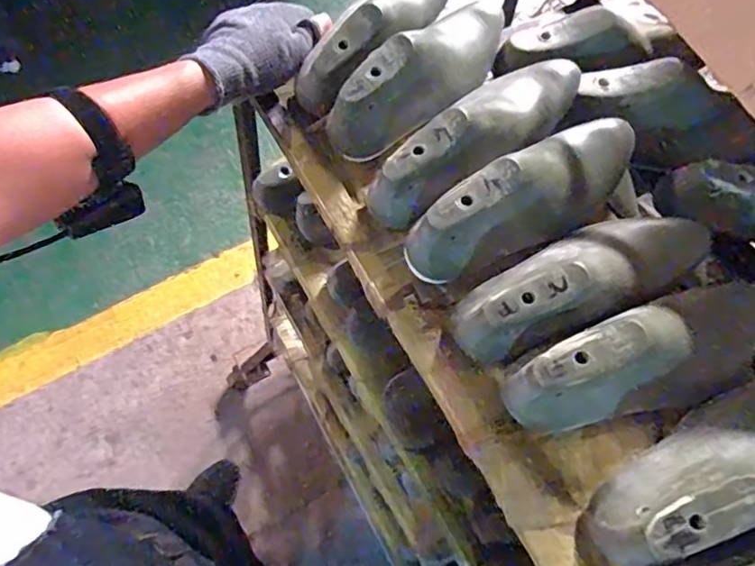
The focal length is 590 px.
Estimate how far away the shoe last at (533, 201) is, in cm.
47.3
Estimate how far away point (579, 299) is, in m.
0.42
